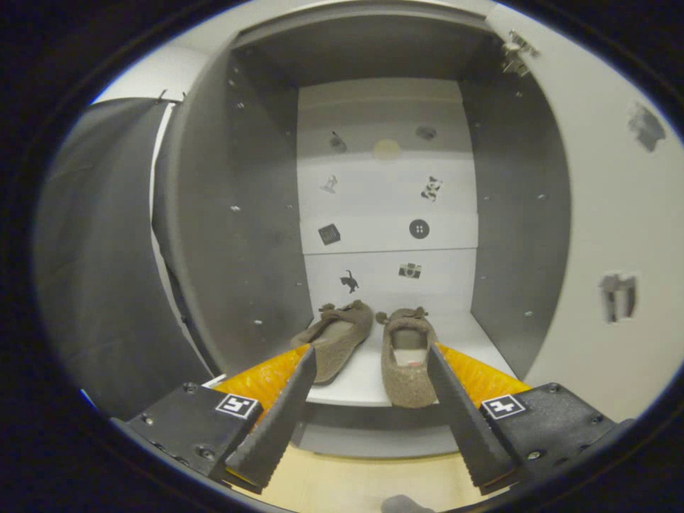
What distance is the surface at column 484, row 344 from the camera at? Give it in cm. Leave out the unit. 29.4
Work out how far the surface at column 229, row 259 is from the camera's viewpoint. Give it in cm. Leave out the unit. 24.3
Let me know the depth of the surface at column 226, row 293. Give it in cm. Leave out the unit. 23.2
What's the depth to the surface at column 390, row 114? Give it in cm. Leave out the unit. 37.4
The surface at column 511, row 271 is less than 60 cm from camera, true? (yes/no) Yes.
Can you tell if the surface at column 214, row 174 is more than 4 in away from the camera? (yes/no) Yes.
